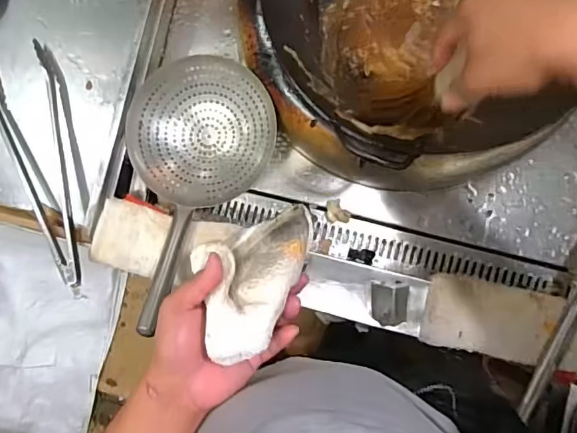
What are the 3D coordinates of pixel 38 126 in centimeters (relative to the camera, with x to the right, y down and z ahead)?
(-41.5, -15.0, 74.4)

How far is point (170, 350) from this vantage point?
0.45 meters

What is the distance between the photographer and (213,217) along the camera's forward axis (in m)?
0.81

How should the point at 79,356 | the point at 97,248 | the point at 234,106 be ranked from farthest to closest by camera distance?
1. the point at 79,356
2. the point at 234,106
3. the point at 97,248

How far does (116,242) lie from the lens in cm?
71.8

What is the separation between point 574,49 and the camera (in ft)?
1.13

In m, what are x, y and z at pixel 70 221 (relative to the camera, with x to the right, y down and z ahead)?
(-0.331, 0.008, 0.694)

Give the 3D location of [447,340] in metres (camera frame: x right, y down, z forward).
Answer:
(0.221, 0.173, 0.723)

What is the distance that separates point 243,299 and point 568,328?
1.693 ft

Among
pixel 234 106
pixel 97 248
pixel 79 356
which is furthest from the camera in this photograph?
pixel 79 356

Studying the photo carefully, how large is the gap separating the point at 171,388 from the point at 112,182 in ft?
1.29

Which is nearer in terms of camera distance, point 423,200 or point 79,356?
point 423,200

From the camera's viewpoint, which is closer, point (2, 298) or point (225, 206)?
point (225, 206)

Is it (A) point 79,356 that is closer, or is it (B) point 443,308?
(B) point 443,308

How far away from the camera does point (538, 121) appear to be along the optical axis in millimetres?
681

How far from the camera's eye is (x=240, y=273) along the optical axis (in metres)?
0.47

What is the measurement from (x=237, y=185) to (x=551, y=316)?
1.598ft

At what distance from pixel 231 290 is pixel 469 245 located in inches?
19.12

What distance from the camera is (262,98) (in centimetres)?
73.9

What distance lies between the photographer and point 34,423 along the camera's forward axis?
1.44 metres

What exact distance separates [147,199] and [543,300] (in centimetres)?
61.3

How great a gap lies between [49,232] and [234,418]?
0.44 meters

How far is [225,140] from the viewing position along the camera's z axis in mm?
788
